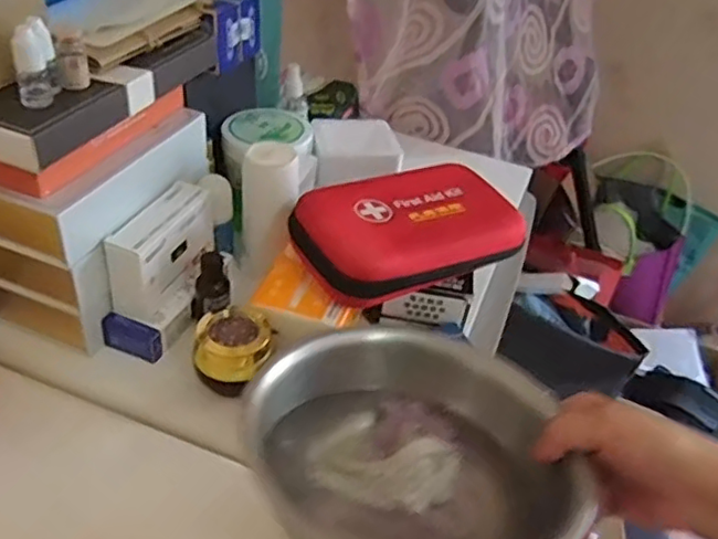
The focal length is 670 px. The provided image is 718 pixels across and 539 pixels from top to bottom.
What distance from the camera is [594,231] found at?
5.208 feet

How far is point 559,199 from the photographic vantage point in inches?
65.66

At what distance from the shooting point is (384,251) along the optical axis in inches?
22.18

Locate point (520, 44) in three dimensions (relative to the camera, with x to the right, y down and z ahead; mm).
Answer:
(243, -338, 1006)

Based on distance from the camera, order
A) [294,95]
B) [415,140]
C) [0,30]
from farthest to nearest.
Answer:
1. [415,140]
2. [294,95]
3. [0,30]

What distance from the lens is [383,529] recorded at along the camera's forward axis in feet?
1.28

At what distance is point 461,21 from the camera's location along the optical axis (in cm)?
82.8

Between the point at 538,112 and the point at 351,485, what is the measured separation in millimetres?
851

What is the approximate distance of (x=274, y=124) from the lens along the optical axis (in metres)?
0.71

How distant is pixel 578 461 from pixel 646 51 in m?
1.53

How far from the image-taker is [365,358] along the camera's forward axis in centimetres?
49.3

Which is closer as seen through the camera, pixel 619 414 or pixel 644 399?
pixel 619 414

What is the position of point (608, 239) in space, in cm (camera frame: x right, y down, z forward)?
(59.5, -7.3, 159.8)

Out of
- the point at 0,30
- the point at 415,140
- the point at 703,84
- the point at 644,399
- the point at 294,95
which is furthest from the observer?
the point at 703,84

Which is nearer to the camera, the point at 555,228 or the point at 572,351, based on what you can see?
the point at 572,351

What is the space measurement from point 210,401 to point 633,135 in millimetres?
1598

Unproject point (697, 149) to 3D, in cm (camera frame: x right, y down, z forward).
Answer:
(85.7, -30.3, 169.4)

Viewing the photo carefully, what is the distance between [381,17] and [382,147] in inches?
6.17

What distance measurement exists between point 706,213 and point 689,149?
0.564ft

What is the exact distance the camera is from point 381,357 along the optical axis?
49.4cm

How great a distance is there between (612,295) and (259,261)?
1215mm

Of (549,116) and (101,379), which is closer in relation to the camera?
(101,379)

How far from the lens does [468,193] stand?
2.116 ft
